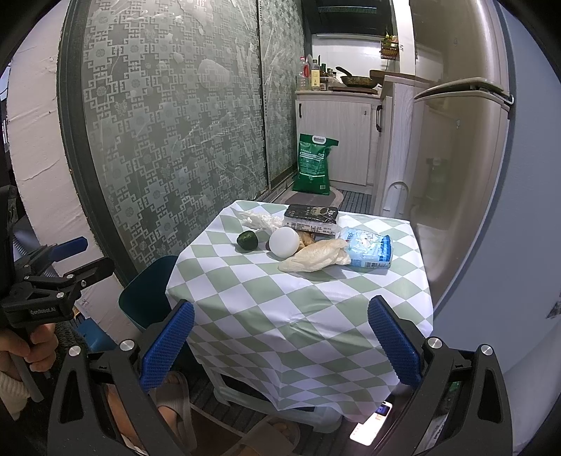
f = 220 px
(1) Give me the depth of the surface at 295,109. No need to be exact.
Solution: 53 in.
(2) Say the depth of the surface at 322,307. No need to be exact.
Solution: 8 in.
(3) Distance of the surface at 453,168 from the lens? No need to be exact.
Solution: 7 in.
